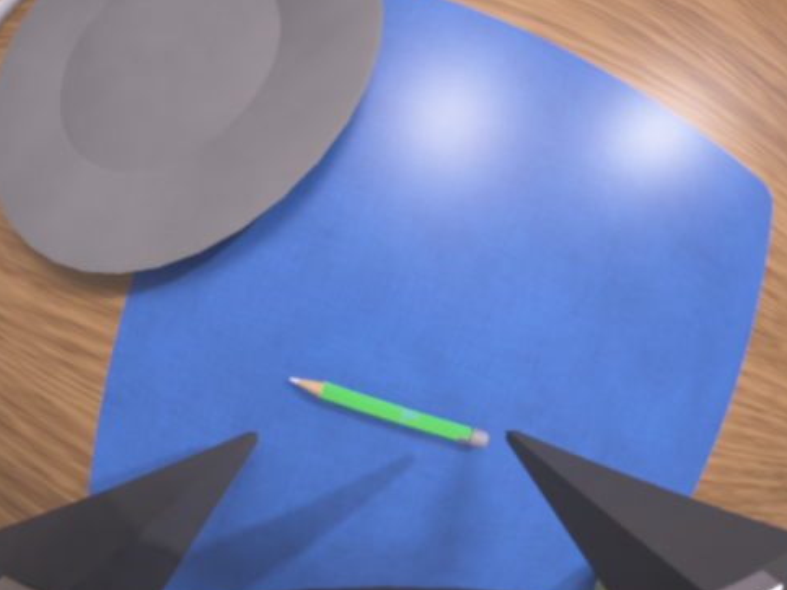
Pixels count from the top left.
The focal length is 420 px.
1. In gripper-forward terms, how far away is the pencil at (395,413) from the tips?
2.4 centimetres
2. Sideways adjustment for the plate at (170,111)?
9.7 centimetres to the left
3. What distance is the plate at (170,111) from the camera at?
16.3 centimetres
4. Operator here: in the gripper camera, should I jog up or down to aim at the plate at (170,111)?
Up
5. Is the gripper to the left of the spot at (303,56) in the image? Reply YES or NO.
NO
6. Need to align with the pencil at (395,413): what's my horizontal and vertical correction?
0.5 centimetres to the right; 0.3 centimetres up
